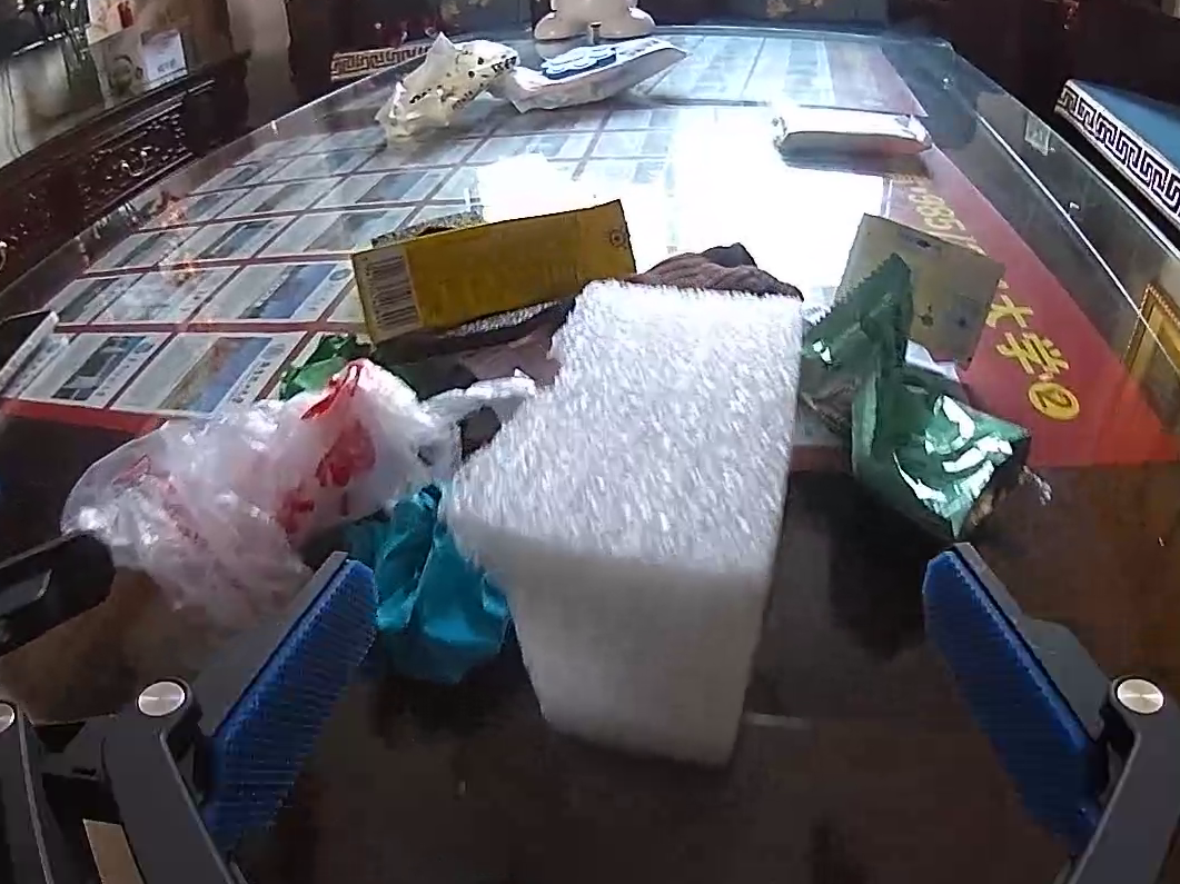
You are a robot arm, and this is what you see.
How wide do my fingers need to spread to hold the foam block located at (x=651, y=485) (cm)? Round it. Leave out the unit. 6
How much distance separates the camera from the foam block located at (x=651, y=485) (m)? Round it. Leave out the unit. 0.11
